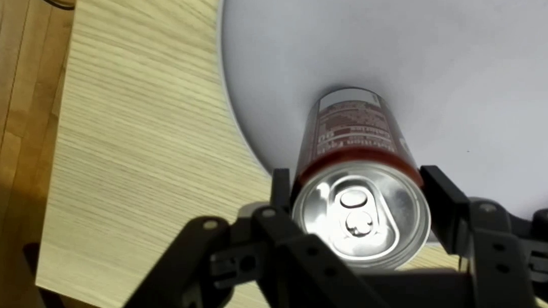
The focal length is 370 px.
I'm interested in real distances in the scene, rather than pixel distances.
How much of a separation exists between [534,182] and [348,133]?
0.552 ft

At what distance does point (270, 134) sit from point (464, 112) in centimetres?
12.6

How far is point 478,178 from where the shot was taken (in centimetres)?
24.8

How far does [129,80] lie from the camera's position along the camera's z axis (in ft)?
0.827

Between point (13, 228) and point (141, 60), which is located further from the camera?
point (13, 228)

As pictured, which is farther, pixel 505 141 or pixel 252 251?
pixel 505 141

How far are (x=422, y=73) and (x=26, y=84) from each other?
3.870ft

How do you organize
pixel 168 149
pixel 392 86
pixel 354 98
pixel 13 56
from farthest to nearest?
1. pixel 13 56
2. pixel 168 149
3. pixel 392 86
4. pixel 354 98

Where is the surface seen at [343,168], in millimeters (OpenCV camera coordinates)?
(27, 5, 141)

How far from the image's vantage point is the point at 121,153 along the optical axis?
0.910 feet

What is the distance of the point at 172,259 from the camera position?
3.96 inches

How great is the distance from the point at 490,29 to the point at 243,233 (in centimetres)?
18.9

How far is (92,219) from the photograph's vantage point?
1.007ft

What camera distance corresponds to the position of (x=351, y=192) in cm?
14.4

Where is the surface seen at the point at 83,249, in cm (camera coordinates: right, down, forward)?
(-16.1, 8.1, 32.1)

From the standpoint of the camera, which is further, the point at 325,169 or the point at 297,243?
the point at 325,169

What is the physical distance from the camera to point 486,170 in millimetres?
245

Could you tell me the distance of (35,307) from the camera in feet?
4.897

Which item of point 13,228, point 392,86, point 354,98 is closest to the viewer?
point 354,98

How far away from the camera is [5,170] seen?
1222 millimetres

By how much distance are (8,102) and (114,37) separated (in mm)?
1104

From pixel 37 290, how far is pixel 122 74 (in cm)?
154.9

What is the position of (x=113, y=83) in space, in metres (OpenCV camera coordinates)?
(-0.109, -0.048, 0.254)
